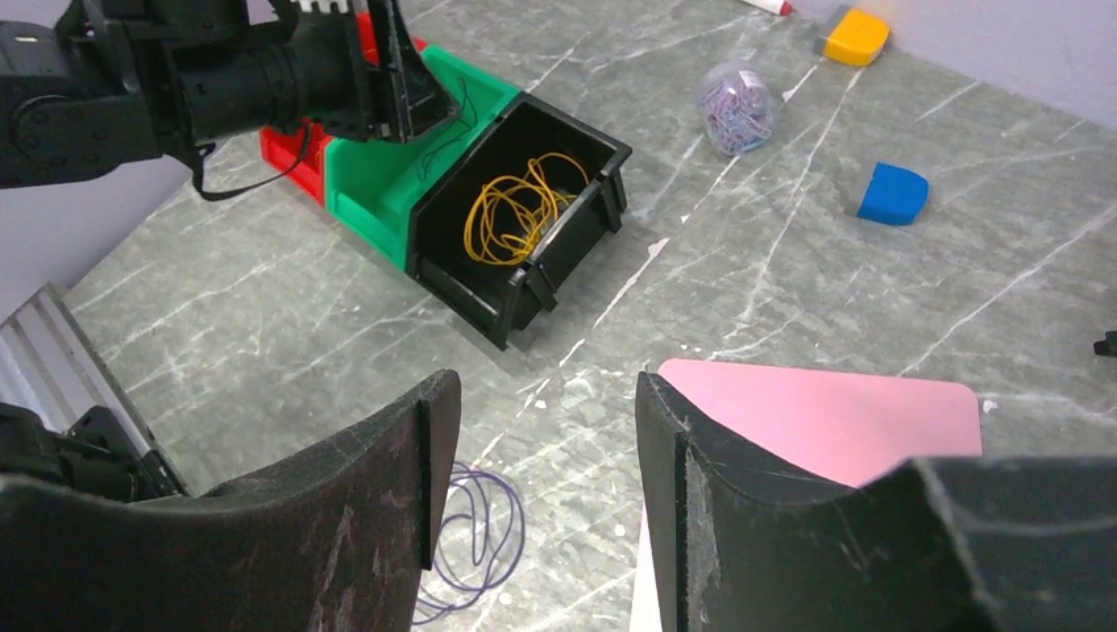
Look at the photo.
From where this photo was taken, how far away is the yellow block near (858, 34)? 50.3 centimeters
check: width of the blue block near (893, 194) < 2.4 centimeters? Nope
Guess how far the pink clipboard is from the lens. 40.4 centimeters
